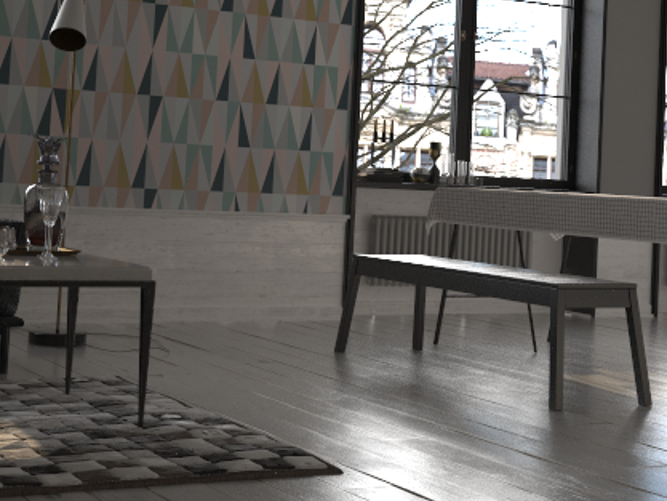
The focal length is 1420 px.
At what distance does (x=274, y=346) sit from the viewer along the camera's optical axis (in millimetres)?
6761

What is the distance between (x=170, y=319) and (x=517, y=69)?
39.9m

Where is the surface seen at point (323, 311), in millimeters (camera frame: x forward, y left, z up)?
(8055, 52, -336)

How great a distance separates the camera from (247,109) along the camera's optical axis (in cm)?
776

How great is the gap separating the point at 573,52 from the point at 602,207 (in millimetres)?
3360

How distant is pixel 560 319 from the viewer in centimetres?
526

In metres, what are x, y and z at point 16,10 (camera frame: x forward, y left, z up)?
(7.11, 1.60, 1.21)

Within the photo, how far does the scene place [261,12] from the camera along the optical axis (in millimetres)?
7754

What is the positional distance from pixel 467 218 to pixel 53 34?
2.12m

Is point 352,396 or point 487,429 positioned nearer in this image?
point 487,429

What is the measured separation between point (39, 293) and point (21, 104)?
3.14 feet

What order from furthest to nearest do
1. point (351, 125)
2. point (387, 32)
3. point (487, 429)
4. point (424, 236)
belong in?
point (387, 32) → point (424, 236) → point (351, 125) → point (487, 429)

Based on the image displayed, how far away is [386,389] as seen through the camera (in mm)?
5565

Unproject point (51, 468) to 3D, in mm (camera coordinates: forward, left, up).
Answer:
(3785, 729, -559)

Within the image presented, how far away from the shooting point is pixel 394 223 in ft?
27.9

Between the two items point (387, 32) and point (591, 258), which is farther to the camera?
point (387, 32)

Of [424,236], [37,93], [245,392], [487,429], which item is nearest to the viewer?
[487,429]

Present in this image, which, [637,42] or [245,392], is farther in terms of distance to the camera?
[637,42]

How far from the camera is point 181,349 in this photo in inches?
256

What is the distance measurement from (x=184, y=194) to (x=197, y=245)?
0.29m

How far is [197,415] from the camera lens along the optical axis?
15.3 ft

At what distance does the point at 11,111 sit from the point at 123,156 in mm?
635

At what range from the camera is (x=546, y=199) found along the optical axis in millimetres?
6249
